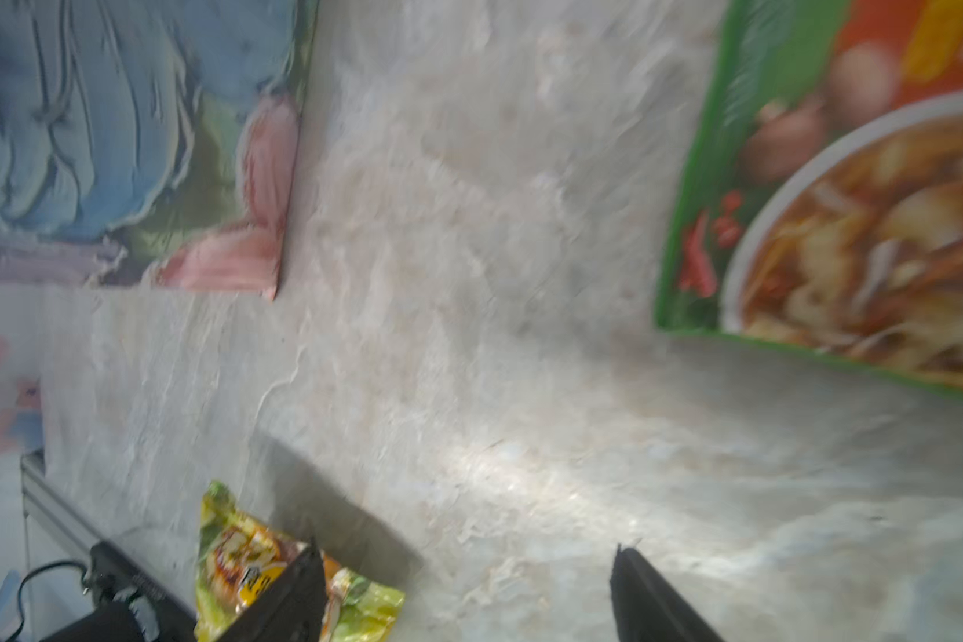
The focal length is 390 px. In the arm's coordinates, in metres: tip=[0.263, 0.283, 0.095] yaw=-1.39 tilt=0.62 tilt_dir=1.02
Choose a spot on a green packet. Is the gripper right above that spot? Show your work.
Green packet: pixel (864, 233)
Going straight down, the gripper lands at: (555, 462)
Error right in the picture ≈ 0.088 m
Error up in the picture ≈ 0.079 m
Picture right, in the arm's axes = (cos(yaw), sin(yaw)) = (cos(-1.39), sin(-1.39)) = (0.180, -0.984)
Picture up, in the arm's axes = (-sin(yaw), cos(yaw)) = (0.984, 0.180)
Move = error right · picture right + error up · picture up = 0.088 · (0.180, -0.984) + 0.079 · (0.984, 0.180) = (0.094, -0.072) m
New position = tip + move = (0.263, 0.283) + (0.094, -0.072) = (0.357, 0.211) m
Length of the move = √(0.094² + (-0.072)²) = 0.118 m
Lined up (within 0.02 m)? 0.118 ≥ 0.02, so no
